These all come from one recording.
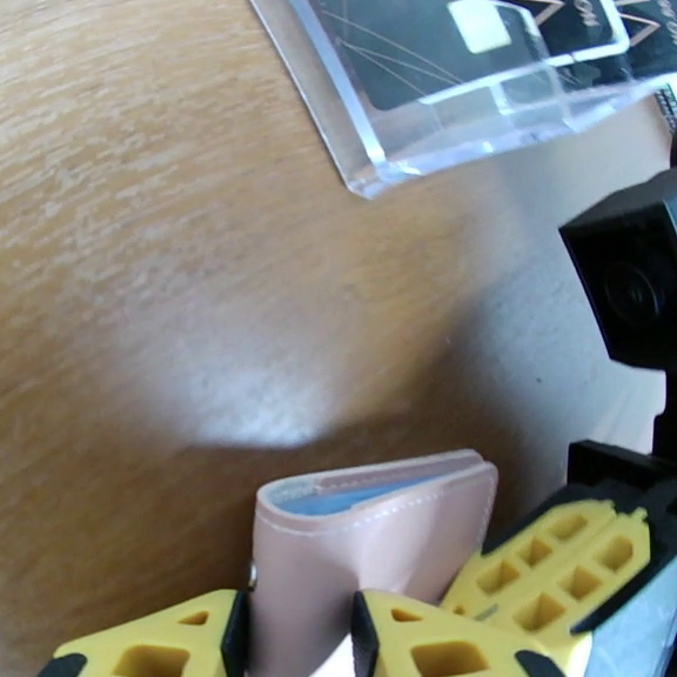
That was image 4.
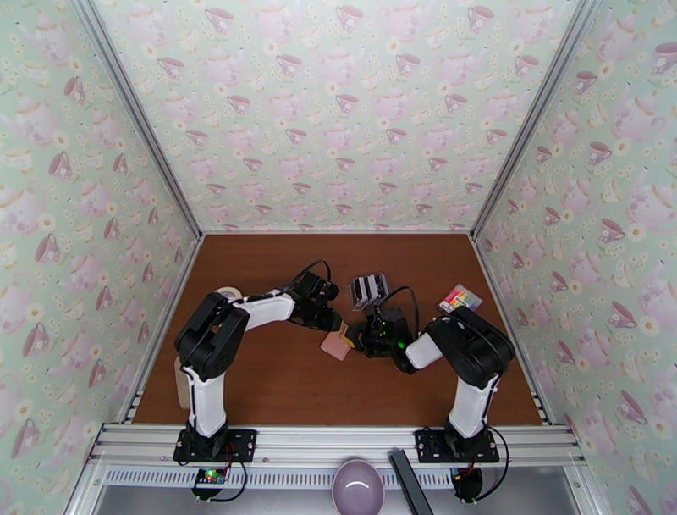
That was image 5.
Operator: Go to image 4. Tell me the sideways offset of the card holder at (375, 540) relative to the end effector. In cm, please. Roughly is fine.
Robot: right: 1
